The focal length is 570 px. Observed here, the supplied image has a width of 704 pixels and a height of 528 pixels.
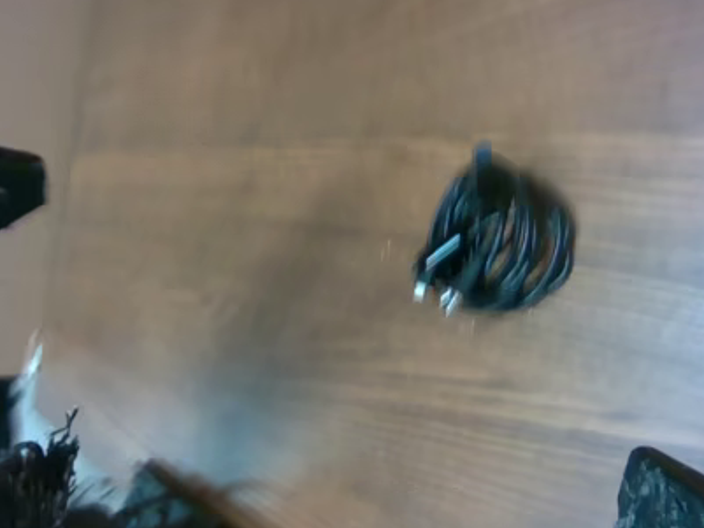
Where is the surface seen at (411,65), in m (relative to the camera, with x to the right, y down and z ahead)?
(0.048, -0.160, 0.460)

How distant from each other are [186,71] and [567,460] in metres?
0.619

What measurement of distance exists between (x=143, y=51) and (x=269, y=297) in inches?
19.04

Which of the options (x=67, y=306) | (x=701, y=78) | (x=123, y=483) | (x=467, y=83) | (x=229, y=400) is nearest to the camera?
(x=701, y=78)

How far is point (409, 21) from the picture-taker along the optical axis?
0.467 metres

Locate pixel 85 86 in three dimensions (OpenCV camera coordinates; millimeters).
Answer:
(-446, -296, 943)

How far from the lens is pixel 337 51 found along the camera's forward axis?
52.4cm

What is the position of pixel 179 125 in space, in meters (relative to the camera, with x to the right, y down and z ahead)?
(-0.214, -0.172, 0.705)

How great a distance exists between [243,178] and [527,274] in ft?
1.145

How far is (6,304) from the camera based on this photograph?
0.895 metres

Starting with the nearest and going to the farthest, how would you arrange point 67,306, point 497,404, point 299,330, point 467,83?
point 497,404, point 467,83, point 299,330, point 67,306

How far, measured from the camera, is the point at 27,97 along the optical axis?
88.4cm

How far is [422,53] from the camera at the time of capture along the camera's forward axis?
1.490ft

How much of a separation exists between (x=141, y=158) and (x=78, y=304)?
0.250m

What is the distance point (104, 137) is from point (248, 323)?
18.95 inches

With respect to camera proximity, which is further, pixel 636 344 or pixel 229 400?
pixel 229 400

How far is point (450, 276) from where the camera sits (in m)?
0.372

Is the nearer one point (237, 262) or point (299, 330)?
point (299, 330)

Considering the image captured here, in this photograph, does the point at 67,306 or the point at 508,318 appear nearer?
the point at 508,318

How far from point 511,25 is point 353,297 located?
236 mm

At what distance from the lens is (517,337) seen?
0.369 metres

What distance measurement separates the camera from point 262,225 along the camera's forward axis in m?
0.564

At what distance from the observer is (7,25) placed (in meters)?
0.854
